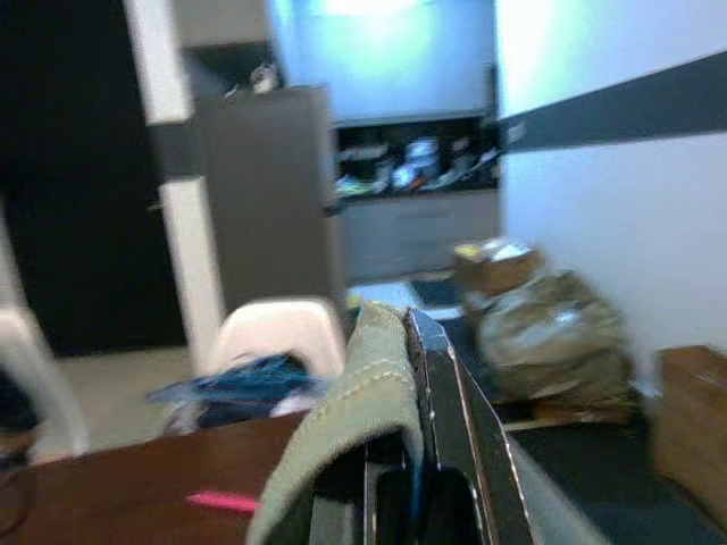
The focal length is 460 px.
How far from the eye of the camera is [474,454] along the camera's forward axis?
68 millimetres

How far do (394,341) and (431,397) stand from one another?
2.0cm

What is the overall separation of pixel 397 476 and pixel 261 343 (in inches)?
39.33

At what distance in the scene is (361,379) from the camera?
79mm

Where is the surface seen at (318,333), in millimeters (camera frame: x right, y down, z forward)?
(-104, 134, 1039)

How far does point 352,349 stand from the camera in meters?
0.10

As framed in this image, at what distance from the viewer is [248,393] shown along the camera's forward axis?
894 mm

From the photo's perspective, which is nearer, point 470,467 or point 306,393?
point 470,467

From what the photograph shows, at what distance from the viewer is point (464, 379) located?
0.08 metres

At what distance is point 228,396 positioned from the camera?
0.88 meters

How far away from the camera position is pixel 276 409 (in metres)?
0.86

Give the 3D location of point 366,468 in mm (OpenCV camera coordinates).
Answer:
(0, 29, 68)

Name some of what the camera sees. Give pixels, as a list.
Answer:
- cloth [352, 421]

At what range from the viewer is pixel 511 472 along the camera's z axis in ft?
0.22

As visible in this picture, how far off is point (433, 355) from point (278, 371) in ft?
2.98
